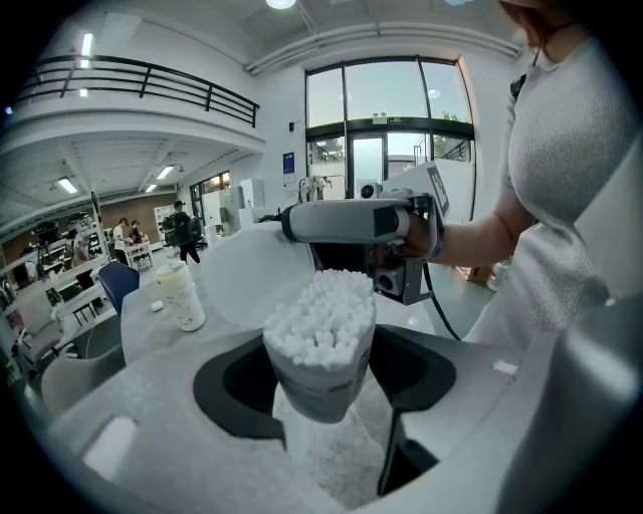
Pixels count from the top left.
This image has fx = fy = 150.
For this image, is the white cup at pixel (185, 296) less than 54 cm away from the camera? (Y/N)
Y
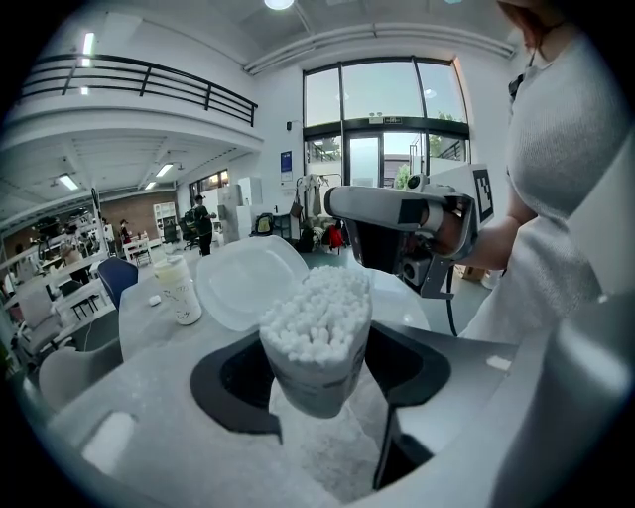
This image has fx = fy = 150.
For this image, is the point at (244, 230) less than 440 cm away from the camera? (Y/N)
Y
